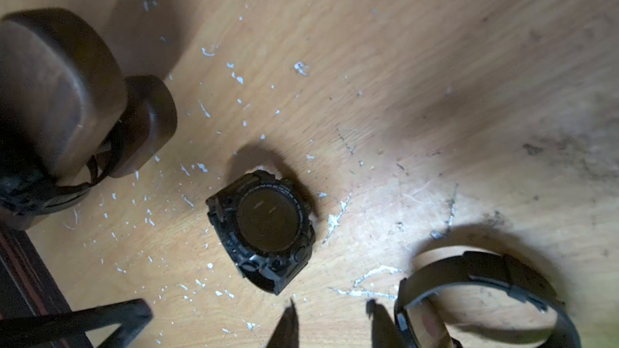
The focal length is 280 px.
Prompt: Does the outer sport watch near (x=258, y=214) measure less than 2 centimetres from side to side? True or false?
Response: false

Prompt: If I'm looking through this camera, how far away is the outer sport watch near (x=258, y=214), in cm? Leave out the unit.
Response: 15.3

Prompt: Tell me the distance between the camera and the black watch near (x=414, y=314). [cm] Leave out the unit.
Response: 13.4

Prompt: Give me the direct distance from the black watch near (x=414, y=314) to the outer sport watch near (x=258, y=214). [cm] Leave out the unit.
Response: 9.3

